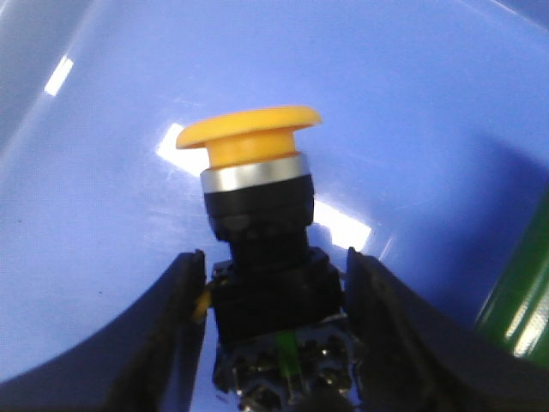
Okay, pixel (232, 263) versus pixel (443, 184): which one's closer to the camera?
pixel (232, 263)
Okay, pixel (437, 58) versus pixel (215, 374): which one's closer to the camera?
pixel (215, 374)
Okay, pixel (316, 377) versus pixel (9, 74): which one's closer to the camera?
pixel (316, 377)
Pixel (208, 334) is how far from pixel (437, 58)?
6.1 inches
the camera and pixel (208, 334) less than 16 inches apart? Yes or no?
yes
